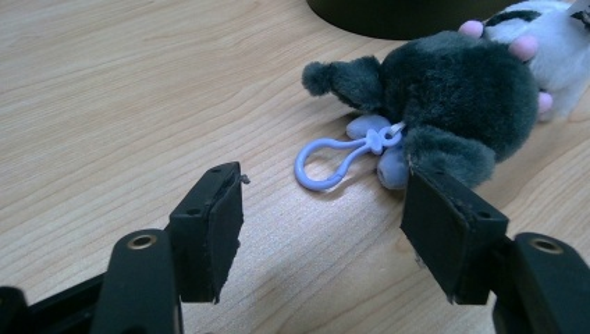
How far from the camera would you say the plush toy @ (445, 105) is? A rough figure will do.
Answer:
12 cm
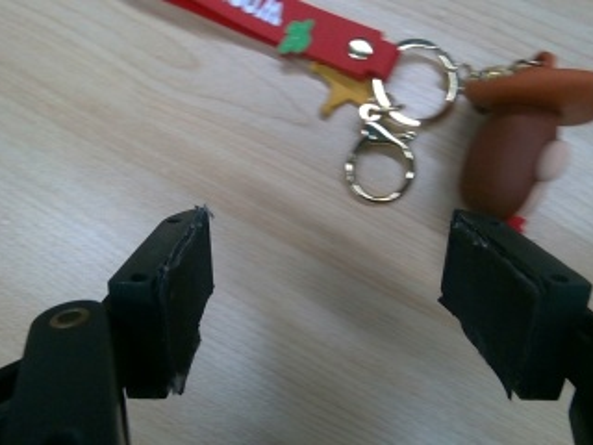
How far from the camera would you say point (367, 219) is? A rough figure will do.
Answer:
14 cm
